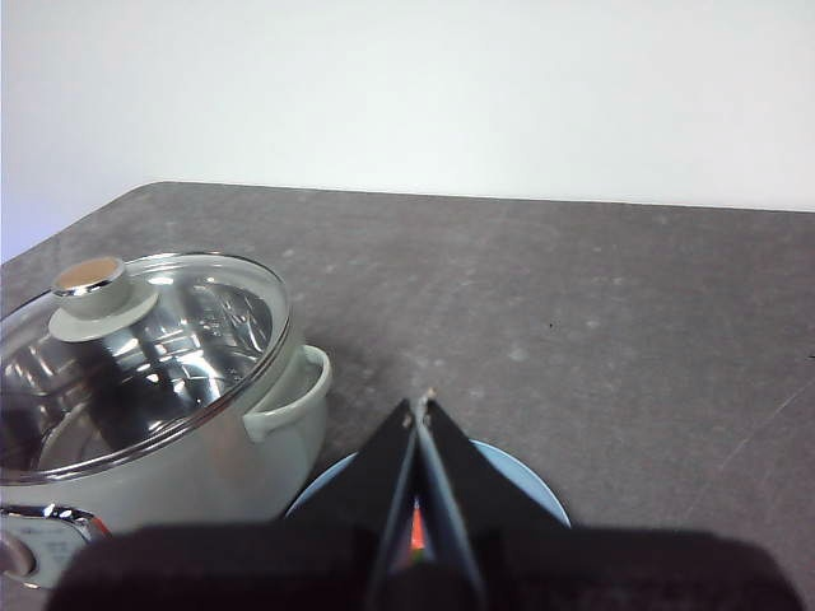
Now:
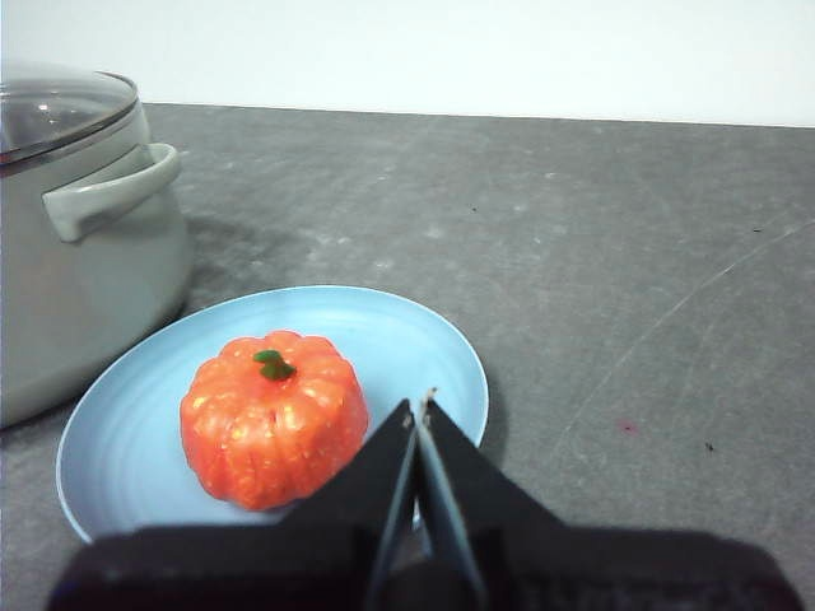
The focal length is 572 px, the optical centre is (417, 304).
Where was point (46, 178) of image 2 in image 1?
[245, 402]
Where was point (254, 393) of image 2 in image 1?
hidden
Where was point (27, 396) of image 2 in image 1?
hidden
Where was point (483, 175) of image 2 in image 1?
[556, 280]
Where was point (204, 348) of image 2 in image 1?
hidden
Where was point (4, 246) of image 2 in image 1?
[220, 459]
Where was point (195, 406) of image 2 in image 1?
hidden
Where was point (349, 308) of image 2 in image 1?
hidden
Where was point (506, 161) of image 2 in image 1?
[576, 261]
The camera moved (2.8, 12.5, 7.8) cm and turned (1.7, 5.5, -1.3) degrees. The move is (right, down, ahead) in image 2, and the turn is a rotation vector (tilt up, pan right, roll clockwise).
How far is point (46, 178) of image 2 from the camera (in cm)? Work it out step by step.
In image 1: (245, 402)
Lens distortion: small
Corrected for the turn = (245, 402) rotated by (-1.7, -5.5, 1.3) degrees = (179, 419)
Shift in y = 419 − 178 = 241 px
Pixels from centre = 419 − 304 = 115 px
Depth = (focal length × move down − pixels from centre × move ahead) / shift = (572 × 12.5 − 115 × 7.8) / 241 = (7150 − 897) / 241 = 6253 / 241 = 25.9 cm
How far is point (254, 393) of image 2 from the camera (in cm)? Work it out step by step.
In image 1: hidden, so can't triangulate
Depth ≈ 23.5 cm
